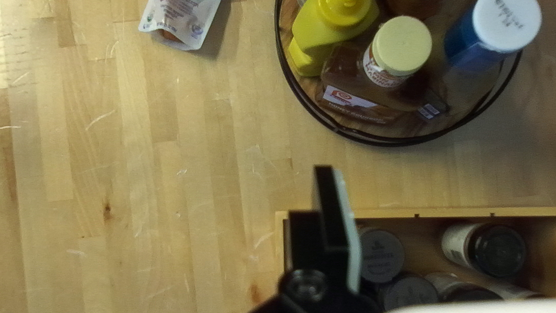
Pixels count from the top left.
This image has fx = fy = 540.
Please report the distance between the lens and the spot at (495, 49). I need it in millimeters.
324

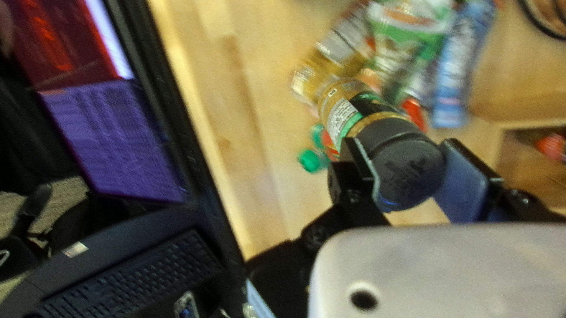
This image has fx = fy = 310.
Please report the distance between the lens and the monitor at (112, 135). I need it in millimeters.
378

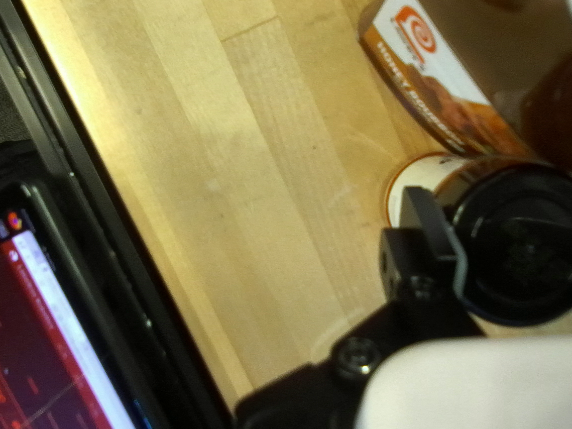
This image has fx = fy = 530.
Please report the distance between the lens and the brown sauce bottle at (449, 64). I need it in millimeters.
153

